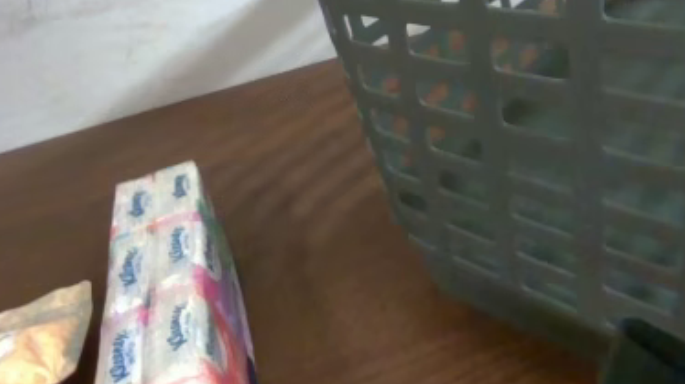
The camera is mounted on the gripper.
depth to the spot at pixel (273, 181) (metres):
0.461
lens-to-spot at pixel (160, 348) distance (metres):
0.247
distance from the spot at pixel (486, 57) to the spot at pixel (220, 335) (metres):
0.165
